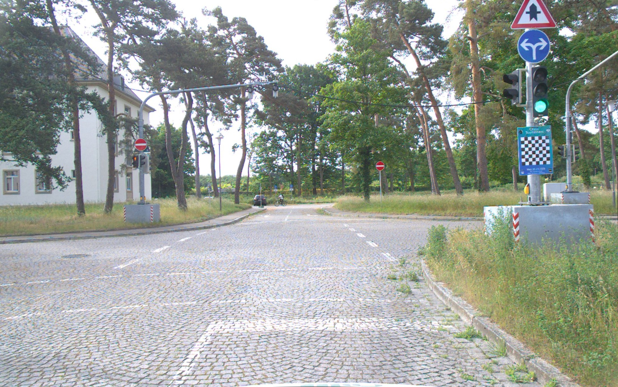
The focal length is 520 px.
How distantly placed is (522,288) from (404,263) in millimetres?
4660

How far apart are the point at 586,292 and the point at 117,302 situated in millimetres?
6279

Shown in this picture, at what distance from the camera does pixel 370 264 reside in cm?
1096

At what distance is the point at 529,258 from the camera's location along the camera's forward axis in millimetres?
6270

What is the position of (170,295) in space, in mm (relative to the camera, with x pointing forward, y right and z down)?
(8129, -2253, 1566)

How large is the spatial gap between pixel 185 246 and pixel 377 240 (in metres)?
5.84

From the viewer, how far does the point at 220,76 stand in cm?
3082

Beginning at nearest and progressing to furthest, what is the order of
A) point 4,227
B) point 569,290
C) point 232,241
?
point 569,290
point 232,241
point 4,227

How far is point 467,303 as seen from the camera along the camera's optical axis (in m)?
6.69

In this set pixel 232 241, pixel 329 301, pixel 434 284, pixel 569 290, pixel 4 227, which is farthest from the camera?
pixel 4 227

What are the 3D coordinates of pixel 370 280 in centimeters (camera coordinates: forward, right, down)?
(904, 98, 149)

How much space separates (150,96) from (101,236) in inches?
314

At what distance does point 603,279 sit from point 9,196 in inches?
2118

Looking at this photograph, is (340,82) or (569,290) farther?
(340,82)

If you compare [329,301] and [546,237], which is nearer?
[329,301]

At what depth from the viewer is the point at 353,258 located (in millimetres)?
11835

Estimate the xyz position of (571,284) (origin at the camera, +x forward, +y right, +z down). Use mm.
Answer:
(5601, 2770, 965)

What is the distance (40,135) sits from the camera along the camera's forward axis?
22.3 meters

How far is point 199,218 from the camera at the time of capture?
30.9 meters

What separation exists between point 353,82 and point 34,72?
22725 millimetres

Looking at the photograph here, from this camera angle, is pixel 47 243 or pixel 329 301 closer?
pixel 329 301

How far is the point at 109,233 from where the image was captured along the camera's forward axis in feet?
73.6

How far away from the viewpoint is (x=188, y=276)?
9921mm
